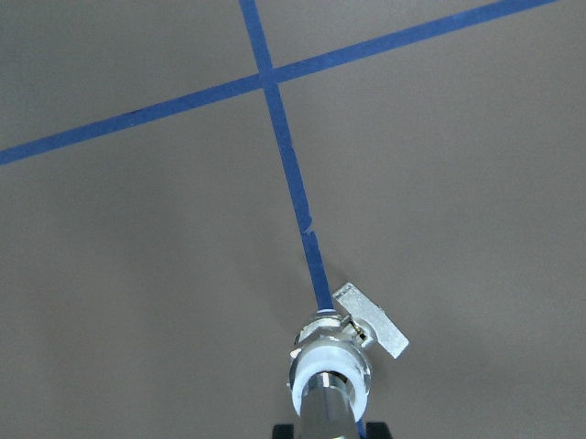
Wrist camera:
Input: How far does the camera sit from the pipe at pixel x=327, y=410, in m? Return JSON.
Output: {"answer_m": 0.164}
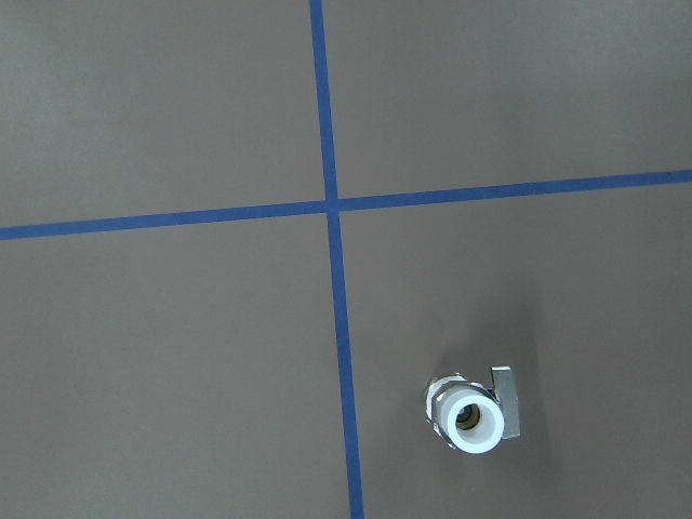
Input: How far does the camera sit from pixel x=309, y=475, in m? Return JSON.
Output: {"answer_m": 0.380}
